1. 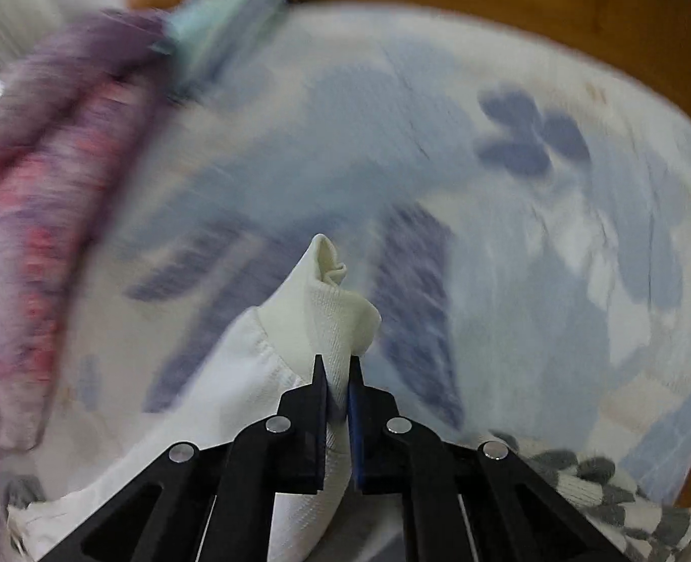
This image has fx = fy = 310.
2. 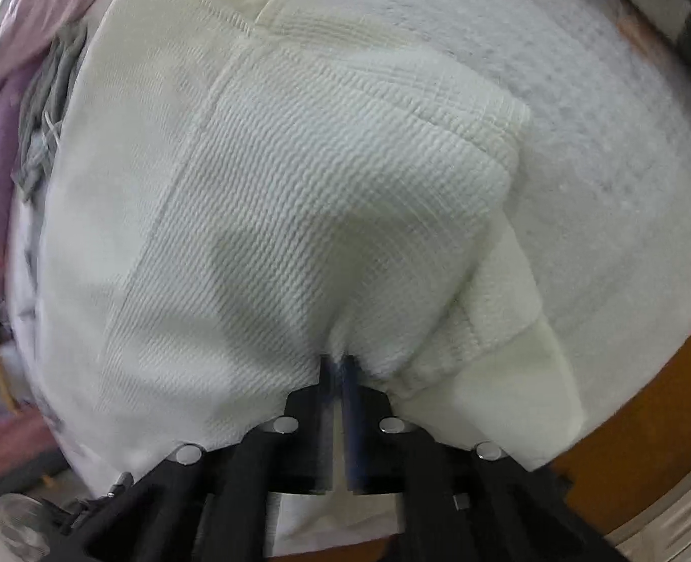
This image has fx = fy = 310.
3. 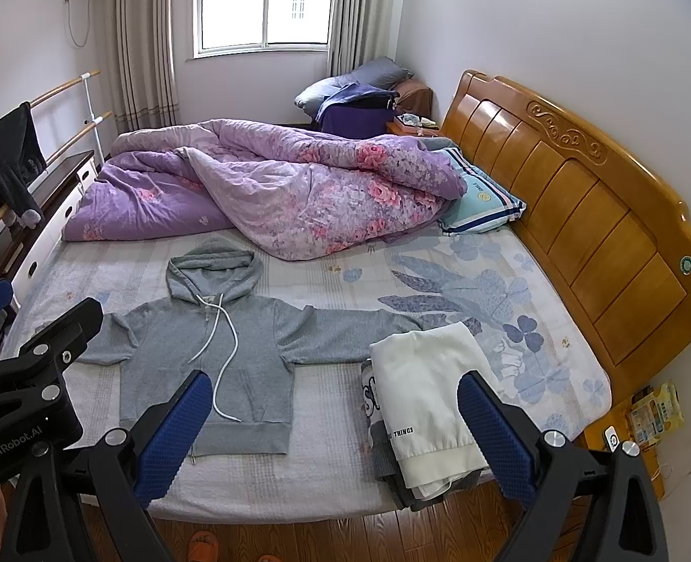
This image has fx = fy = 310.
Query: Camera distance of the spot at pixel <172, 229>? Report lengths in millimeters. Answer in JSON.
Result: {"answer_mm": 955}
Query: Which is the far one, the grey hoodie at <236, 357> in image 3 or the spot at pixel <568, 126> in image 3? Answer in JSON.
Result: {"answer": "spot at pixel <568, 126> in image 3"}
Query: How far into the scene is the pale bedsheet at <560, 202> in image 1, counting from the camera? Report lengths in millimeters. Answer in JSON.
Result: {"answer_mm": 241}
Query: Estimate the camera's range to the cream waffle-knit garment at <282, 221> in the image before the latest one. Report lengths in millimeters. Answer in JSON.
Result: {"answer_mm": 94}
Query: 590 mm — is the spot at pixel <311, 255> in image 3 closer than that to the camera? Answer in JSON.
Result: {"answer": false}
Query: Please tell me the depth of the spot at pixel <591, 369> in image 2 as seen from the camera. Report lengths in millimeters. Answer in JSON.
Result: {"answer_mm": 108}
